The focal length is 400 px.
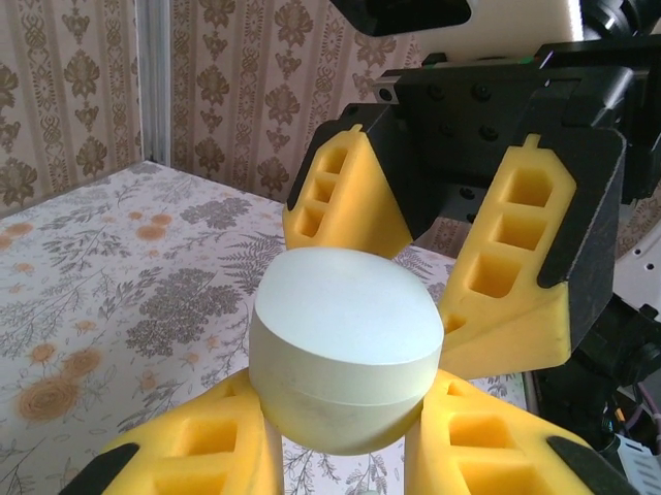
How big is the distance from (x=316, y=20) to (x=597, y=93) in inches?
25.48

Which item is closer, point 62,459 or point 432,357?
point 432,357

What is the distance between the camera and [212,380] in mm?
390

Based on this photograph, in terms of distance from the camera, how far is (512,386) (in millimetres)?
464

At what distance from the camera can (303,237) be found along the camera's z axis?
13.8cm

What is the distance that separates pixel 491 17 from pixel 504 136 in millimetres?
37

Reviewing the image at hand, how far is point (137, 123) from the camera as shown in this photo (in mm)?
780

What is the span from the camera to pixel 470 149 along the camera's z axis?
14.3cm

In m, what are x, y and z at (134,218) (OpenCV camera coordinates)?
(-0.301, -0.045, 0.605)

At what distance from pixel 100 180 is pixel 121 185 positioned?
36 mm

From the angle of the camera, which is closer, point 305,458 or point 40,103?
point 305,458

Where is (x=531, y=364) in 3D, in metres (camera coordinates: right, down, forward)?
(0.051, 0.030, 0.103)

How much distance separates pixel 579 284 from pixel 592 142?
33 mm

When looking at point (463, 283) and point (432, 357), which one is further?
point (463, 283)

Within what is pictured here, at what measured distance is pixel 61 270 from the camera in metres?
0.48

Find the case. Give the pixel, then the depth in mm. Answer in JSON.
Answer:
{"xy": [346, 345], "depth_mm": 67}

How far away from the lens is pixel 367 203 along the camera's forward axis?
5.71 inches

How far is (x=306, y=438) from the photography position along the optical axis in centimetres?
7.3
